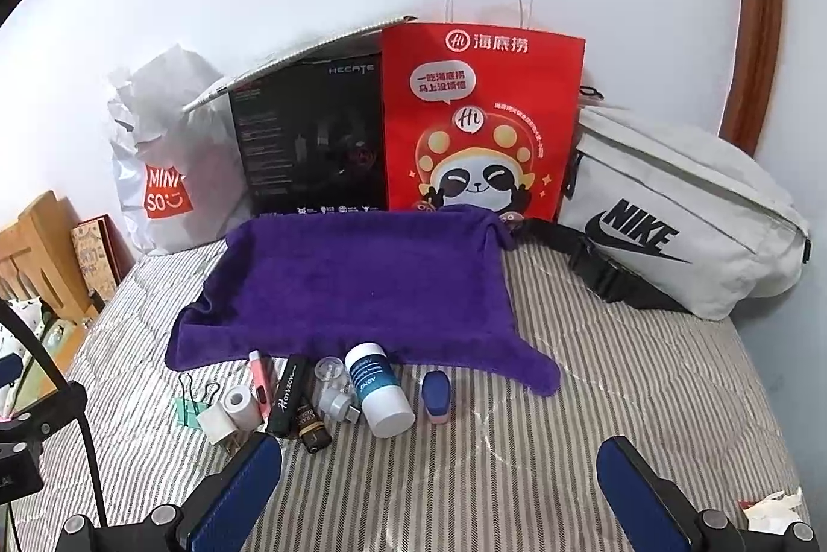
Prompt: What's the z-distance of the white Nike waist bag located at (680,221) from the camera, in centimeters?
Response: approximately 34.3 centimeters

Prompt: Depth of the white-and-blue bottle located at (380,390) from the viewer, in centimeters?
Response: approximately 27.9 centimeters

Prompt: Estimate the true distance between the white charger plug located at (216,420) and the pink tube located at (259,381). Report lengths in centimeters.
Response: approximately 5.7 centimeters

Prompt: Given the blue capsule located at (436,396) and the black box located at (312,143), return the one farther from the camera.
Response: the black box

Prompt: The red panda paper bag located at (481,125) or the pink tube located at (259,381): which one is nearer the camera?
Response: the pink tube

